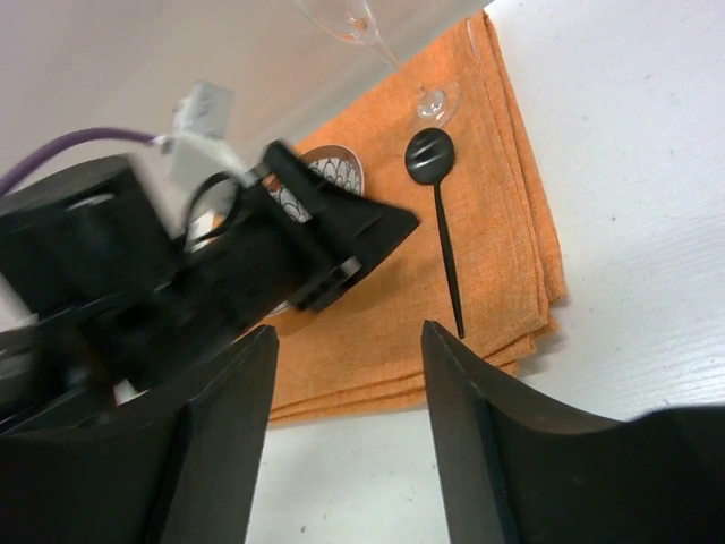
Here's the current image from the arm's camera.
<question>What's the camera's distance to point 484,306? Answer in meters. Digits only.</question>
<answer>0.307</answer>
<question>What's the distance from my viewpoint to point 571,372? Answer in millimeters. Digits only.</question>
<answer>269</answer>
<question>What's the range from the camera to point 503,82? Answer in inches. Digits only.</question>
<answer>15.7</answer>
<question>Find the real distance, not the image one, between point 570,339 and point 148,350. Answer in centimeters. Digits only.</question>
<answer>24.1</answer>
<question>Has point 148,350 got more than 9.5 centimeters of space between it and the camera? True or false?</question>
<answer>True.</answer>
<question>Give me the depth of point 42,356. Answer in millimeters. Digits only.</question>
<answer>205</answer>
